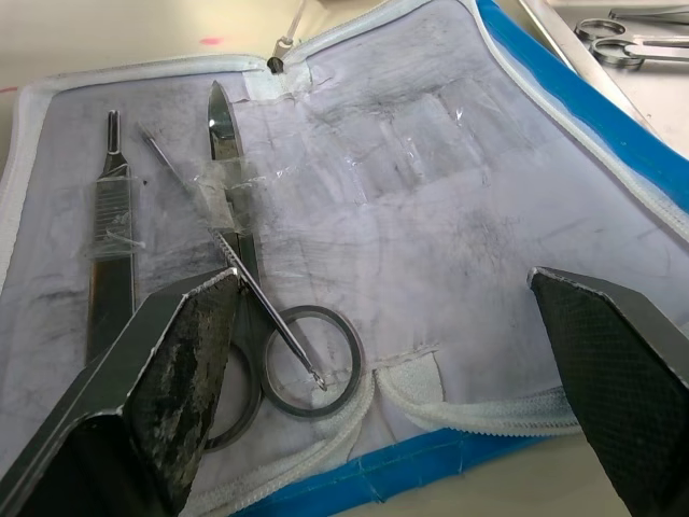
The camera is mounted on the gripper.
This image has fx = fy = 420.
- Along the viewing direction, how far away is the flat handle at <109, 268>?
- around 0.111 m
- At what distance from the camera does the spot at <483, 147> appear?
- around 0.132 m
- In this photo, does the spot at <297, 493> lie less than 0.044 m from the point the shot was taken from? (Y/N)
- N
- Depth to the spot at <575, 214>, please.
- around 0.112 m
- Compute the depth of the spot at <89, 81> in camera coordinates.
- around 0.161 m
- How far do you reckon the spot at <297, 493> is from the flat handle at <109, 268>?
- around 0.075 m
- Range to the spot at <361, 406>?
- around 0.091 m
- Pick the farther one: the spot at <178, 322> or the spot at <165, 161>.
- the spot at <165, 161>
